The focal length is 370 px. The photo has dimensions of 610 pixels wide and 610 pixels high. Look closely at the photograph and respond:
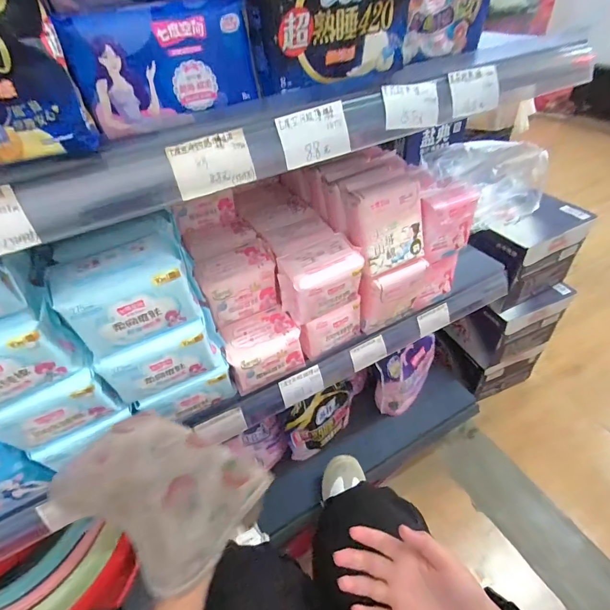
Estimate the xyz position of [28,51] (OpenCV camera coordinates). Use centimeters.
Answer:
(-16.3, -15.0, 21.9)

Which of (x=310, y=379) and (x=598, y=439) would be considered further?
(x=598, y=439)

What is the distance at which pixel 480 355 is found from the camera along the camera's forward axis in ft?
3.300

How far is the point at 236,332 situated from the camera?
20.42 inches

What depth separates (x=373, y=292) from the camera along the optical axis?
0.540 m

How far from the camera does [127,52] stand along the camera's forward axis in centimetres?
28.2

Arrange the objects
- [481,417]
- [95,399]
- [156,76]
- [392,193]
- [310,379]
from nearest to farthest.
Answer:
[156,76], [95,399], [392,193], [310,379], [481,417]

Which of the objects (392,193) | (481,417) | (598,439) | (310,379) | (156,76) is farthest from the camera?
(481,417)

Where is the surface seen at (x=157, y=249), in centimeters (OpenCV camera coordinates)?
(-14.6, -5.5, 36.8)

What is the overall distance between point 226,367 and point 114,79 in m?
0.326

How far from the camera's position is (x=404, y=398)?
875mm

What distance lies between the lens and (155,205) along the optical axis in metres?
0.330

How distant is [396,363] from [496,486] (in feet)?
1.408

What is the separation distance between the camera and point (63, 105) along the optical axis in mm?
243

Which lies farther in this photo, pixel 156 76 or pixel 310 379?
pixel 310 379

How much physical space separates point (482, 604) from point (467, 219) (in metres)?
0.463

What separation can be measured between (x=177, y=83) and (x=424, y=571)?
0.498m

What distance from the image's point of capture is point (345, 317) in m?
0.559

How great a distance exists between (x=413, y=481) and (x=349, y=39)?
0.935 metres

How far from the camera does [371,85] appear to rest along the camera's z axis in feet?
1.194

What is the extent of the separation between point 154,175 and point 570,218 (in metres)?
0.899

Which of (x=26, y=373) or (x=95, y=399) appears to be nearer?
(x=26, y=373)

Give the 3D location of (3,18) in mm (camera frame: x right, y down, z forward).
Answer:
(-168, -159, 206)
